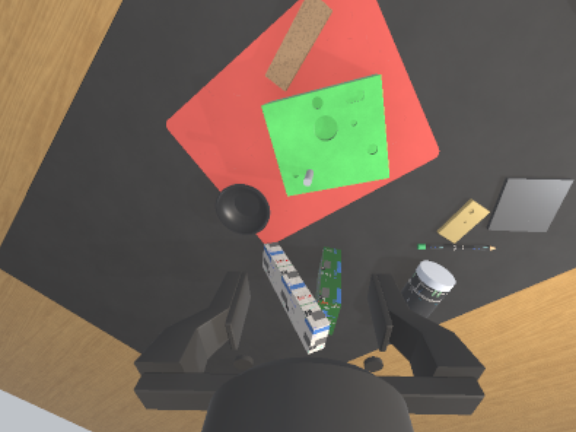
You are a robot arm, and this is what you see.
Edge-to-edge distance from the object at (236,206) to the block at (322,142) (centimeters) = 4.7
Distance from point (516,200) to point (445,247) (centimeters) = 12.8
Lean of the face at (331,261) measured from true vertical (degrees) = 0
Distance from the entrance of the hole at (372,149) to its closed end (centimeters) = 0.6
